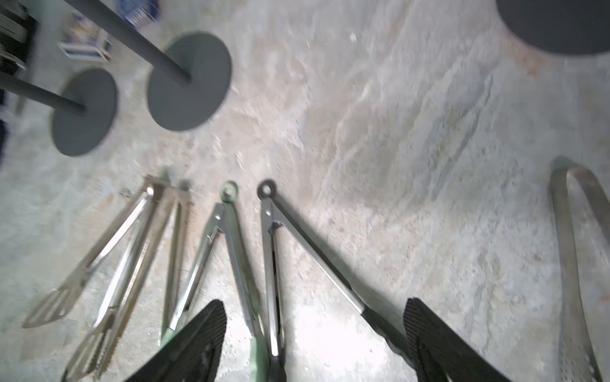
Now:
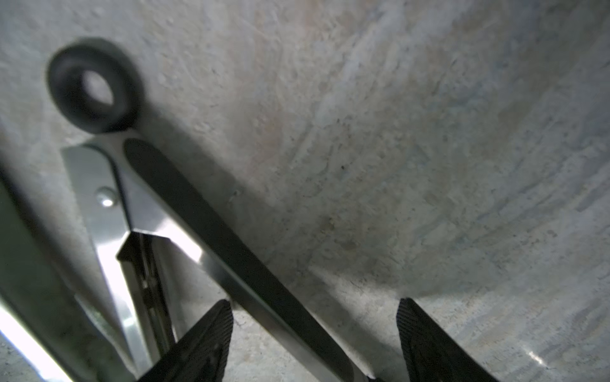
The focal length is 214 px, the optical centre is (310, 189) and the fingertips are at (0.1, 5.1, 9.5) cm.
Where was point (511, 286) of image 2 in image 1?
[425, 243]
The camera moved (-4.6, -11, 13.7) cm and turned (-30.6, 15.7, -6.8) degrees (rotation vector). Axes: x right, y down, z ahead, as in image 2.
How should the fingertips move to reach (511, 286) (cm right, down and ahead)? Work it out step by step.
Same point in image 1: (425, 243)
Lens distortion: small
Corrected for the turn = (425, 243) rotated by (30.6, -15.7, 6.8) degrees = (357, 135)
Shift in x = 357 − 511 = -154 px
Pixels from centre = 357 − 310 = 47 px
Depth = (focal length × move right − pixels from centre × move ahead) ÷ shift = (214 × (-4.6) − 47 × 13.7) ÷ (-154) = (-984.4 − 643.9) ÷ (-154) = -1628.3 ÷ (-154) = 10.6 cm
Right of the camera ≈ 10.0 cm
Down from the camera ≈ 4.5 cm
From the fingertips = (right, down, depth) − fingertips = (10.0, 4.5, 10.6) − (0.1, 5.1, 9.5) = (9.9, -0.6, 1.1) cm
If I closed now, would that point be between the fingertips? no
